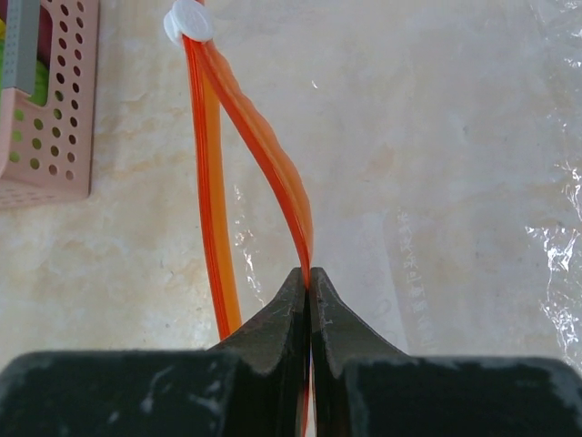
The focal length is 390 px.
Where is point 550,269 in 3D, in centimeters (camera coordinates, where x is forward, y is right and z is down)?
(22.5, 15.7, 3.1)

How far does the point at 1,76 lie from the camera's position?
0.280m

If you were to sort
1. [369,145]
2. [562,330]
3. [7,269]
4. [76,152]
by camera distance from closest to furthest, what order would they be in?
1. [562,330]
2. [369,145]
3. [76,152]
4. [7,269]

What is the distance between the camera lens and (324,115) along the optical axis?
287 mm

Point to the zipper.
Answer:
(262,147)

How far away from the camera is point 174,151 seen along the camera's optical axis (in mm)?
322

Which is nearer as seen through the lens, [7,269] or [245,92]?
[245,92]

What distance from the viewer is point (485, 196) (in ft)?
0.799

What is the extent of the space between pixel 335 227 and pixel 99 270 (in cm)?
19.6

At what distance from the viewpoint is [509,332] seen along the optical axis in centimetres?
22.7

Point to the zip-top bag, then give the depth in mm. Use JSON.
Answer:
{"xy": [516, 182], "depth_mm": 239}

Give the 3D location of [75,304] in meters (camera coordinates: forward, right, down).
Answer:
(0.329, -0.173, 0.070)

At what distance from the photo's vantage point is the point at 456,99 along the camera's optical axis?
0.259 meters

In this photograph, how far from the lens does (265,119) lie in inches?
11.85

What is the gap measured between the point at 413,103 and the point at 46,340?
0.342 meters

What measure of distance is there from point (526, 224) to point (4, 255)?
41.8cm

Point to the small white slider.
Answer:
(188, 20)

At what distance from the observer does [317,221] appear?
0.905 ft

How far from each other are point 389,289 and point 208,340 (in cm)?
13.5
